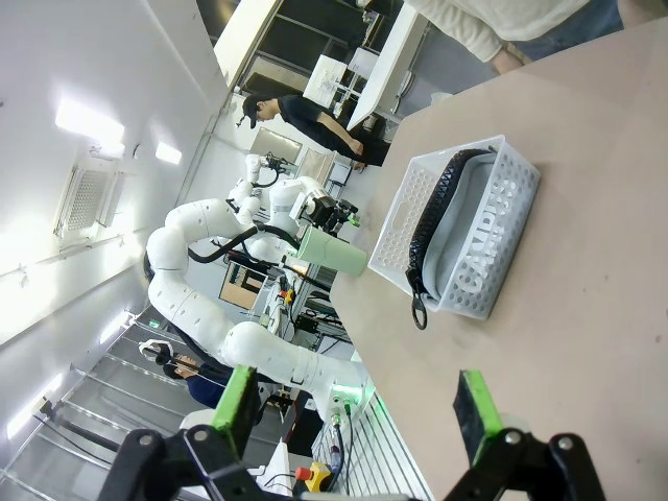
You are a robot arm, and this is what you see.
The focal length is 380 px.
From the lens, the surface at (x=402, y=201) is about 66.5 cm away.
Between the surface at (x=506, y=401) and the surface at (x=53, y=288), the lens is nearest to the surface at (x=506, y=401).
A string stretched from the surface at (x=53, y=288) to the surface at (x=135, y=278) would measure 198.8 cm.
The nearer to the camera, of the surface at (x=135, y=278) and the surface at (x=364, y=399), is the surface at (x=364, y=399).
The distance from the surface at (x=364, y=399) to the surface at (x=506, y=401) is 62.7 cm.
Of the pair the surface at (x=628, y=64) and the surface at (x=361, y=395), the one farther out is the surface at (x=361, y=395).
